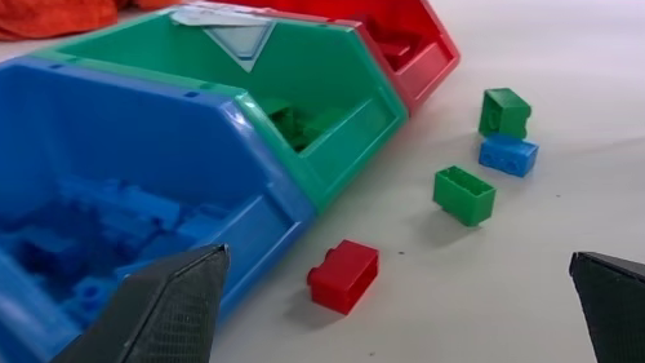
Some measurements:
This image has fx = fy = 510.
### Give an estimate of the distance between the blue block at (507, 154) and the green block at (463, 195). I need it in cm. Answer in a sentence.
The actual distance between the blue block at (507, 154) and the green block at (463, 195) is close to 6.6 centimeters.

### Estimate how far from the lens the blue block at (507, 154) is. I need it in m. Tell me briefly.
The depth of the blue block at (507, 154) is 0.322 meters.

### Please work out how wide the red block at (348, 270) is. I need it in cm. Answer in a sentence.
The width across the red block at (348, 270) works out to 2.3 centimeters.

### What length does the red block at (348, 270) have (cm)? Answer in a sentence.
The overall length of the red block at (348, 270) works out to 3.6 centimeters.

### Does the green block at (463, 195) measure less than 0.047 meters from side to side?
yep

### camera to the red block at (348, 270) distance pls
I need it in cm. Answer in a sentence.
In this image, the depth of the red block at (348, 270) is roughly 23.3 centimeters.

